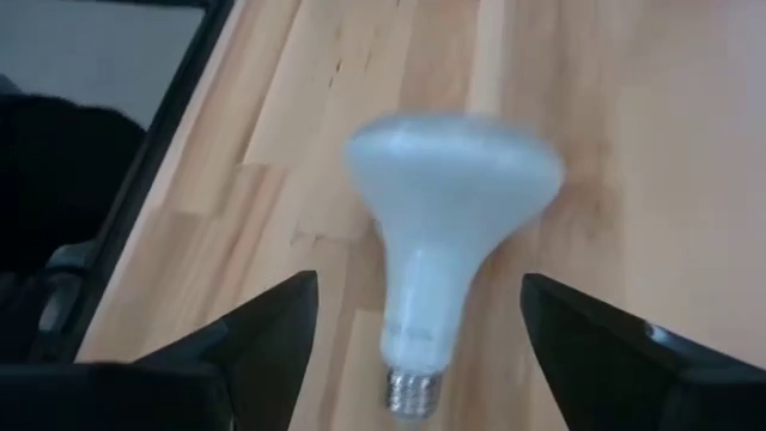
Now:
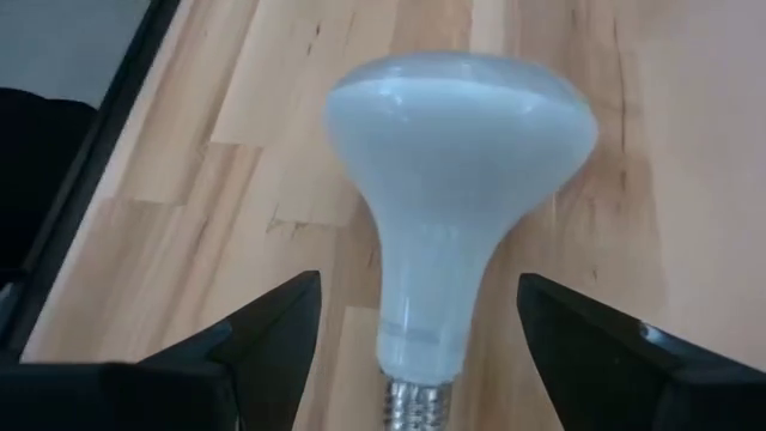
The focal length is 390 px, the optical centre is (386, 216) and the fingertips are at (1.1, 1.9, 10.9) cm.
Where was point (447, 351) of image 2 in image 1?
[438, 346]
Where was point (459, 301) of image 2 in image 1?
[448, 306]
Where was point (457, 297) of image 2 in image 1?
[447, 303]
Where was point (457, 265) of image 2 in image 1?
[449, 278]
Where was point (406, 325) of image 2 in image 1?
[405, 324]
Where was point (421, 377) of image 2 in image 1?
[417, 367]
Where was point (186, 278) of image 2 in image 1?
[220, 280]
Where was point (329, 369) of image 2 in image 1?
[340, 362]
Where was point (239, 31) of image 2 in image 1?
[270, 64]
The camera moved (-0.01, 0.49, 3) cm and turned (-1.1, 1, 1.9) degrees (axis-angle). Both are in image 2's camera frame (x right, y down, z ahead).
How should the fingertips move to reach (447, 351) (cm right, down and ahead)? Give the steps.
In image 1: (438, 346)
Lens distortion: small
With the camera's turn undone = (438, 346) rotated by (1.1, -1, -1.9) degrees = (435, 336)
Parallax in y = 336 - 351 = -15 px
Pixels from centre = 336 - 216 = 120 px
Depth = (focal length · move down - pixels from centre · move ahead) / parallax = (390 · 0.49 - 120 · 3) / (-15) = (191.1 - 360) / (-15) = -168.9 / (-15) = 11.3 cm
Right of the camera = (x - centre x) · depth / focal length = (447 - 386) · 11.3 / 390 = 1.8 cm
Down from the camera = (y - centre y) · depth / focal length = (351 - 216) · 11.3 / 390 = 3.9 cm
From the fingertips = (right, down, depth) - fingertips = (1.8, 3.9, 11.3) - (1.1, 1.9, 10.9) = (0.7, 2.0, 0.4) cm
Would the fingertips close on that exact spot? no
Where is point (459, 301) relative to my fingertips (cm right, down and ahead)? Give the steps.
In image 1: (448, 306)
Lens distortion: small
With the camera's turn undone = (448, 306) rotated by (1.1, -1, -1.9) degrees = (444, 296)
Parallax in x = 444 - 459 = -15 px
Pixels from centre = 444 - 386 = 58 px
Depth = (focal length · move right - pixels from centre · move ahead) / parallax = (390 · (-0.01) - 58 · 3) / (-15) = (-3.9 - 174) / (-15) = -177.9 / (-15) = 11.9 cm
Right of the camera = (x - centre x) · depth / focal length = (459 - 386) · 11.9 / 390 = 2.2 cm
Down from the camera = (y - centre y) · depth / focal length = (301 - 216) · 11.9 / 390 = 2.6 cm
From the fingertips = (right, down, depth) - fingertips = (2.2, 2.6, 11.9) - (1.1, 1.9, 10.9) = (1.1, 0.7, 1.0) cm
Would the fingertips close on that exact spot? maybe
